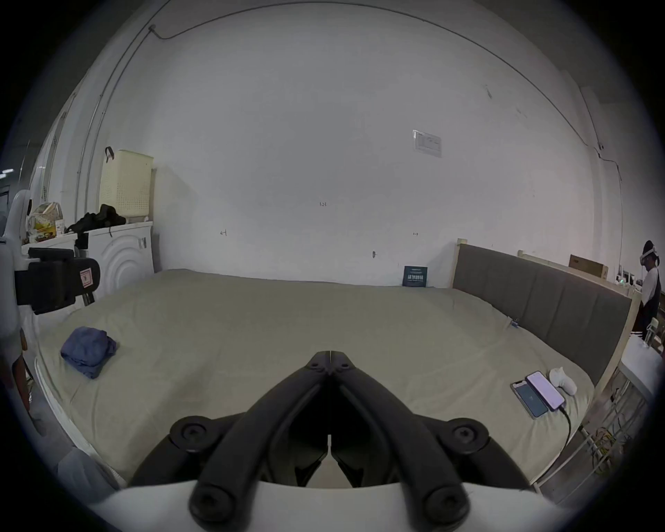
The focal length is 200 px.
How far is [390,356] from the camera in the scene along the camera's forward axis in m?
0.502

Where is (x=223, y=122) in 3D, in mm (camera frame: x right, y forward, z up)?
(-742, 973, 981)

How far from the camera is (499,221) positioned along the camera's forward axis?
116.4 centimetres

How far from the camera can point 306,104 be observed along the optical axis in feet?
3.192

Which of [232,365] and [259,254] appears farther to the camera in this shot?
[259,254]

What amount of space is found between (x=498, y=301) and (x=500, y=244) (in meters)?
0.808

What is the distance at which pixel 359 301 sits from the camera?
2.946 ft

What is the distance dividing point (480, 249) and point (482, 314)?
416mm

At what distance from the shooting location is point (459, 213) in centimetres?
115.1

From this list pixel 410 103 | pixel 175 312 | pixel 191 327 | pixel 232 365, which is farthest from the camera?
pixel 410 103

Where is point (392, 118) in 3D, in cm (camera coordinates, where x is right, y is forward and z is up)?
(38.6, 100.5, 95.4)

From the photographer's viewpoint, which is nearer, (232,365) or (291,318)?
(232,365)

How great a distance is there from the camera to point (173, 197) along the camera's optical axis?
3.495 feet

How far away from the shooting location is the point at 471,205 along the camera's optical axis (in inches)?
44.85

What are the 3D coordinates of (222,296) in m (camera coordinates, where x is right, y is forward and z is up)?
(-0.500, 0.800, -0.137)

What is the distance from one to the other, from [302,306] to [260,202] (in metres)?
0.709

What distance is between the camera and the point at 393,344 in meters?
0.566

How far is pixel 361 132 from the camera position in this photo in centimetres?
103.0

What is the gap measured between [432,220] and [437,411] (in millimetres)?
1135

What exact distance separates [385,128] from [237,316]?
51.60 inches

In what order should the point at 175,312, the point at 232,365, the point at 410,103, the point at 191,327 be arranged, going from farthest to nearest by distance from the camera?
the point at 410,103, the point at 175,312, the point at 191,327, the point at 232,365

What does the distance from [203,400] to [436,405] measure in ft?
1.629

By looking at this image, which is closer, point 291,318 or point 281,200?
point 291,318
